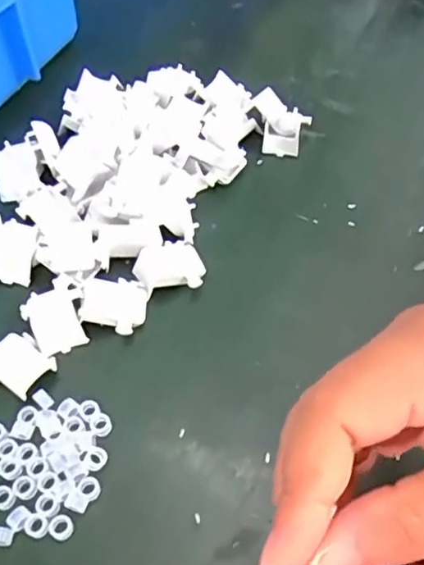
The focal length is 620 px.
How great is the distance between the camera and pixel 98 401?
28.3 cm

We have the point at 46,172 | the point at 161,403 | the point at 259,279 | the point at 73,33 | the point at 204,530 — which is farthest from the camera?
the point at 73,33

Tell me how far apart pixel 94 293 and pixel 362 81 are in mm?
227

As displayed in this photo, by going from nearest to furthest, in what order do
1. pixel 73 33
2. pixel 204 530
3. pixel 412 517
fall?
1. pixel 412 517
2. pixel 204 530
3. pixel 73 33

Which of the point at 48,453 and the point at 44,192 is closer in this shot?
the point at 48,453

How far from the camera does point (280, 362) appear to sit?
287mm

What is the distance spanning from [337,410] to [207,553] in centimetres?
12.0

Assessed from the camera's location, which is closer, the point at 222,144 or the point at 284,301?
the point at 284,301

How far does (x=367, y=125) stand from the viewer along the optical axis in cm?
37.6

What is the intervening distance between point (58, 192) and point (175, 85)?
0.346ft

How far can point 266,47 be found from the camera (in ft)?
1.364

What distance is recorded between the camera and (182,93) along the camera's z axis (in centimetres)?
38.7

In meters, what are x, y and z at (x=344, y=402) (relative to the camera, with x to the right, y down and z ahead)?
(0.035, 0.032, 0.160)

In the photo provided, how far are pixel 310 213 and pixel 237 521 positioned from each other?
0.169 m

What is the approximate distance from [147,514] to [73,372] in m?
0.074

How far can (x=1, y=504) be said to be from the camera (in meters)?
0.261

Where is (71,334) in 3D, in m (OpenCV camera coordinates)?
(-0.066, 0.025, 0.302)

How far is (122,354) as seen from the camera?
0.296m

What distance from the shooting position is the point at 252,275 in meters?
0.317

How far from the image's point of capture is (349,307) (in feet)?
0.994

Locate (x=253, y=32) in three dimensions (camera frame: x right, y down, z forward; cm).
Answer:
(3.0, -17.1, 42.6)

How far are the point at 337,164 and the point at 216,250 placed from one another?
9.7 cm

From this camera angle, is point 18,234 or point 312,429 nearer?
point 312,429
